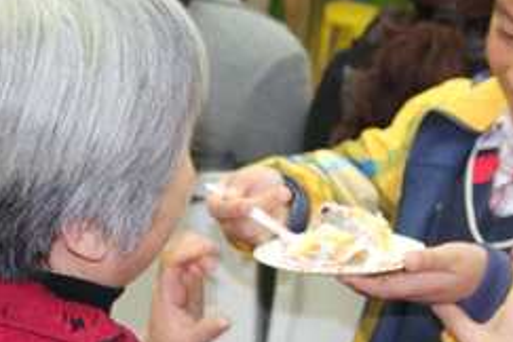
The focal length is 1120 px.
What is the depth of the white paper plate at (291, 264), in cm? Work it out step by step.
Edges: (253, 253), (424, 248)
Real span ~ 21.7 cm
Span in pixels = sqrt((424 - 253)**2 + (253 - 248)**2) = 171 px
Distance = focal length * real span / span in pixels = 1120 * 21.7 / 171 = 142.1 cm
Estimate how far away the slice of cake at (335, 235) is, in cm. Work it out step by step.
Edges: (287, 245), (396, 255)
Real span ~ 14.0 cm
Span in pixels = sqrt((396 - 287)**2 + (255 - 245)**2) = 109 px
Distance = focal length * real span / span in pixels = 1120 * 14.0 / 109 = 143.9 cm
